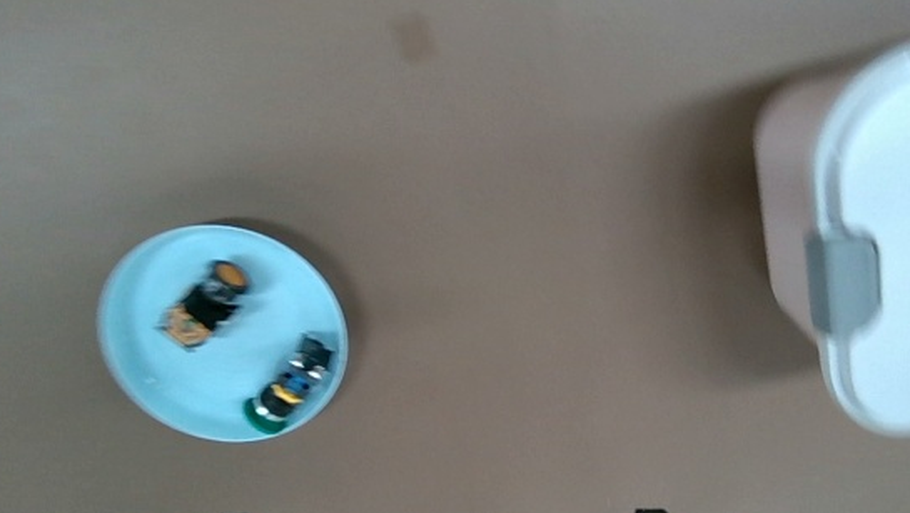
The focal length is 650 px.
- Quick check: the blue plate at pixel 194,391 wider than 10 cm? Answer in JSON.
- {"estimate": true}
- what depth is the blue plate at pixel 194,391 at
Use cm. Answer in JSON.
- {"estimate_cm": 53.6}
